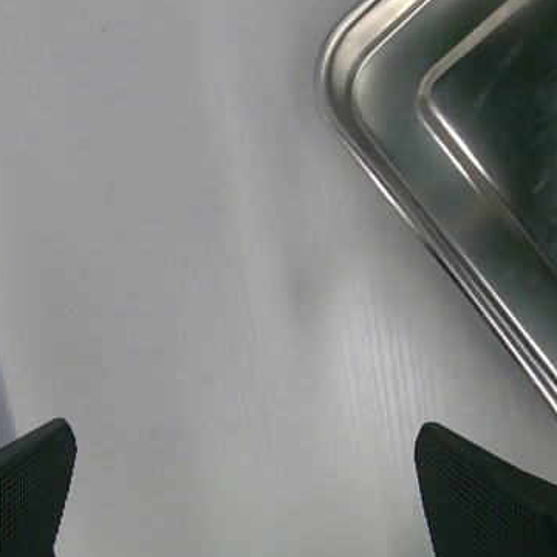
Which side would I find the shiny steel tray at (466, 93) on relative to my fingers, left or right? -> The shiny steel tray at (466, 93)? right.
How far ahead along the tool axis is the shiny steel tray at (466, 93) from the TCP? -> The shiny steel tray at (466, 93) is 176 mm ahead.
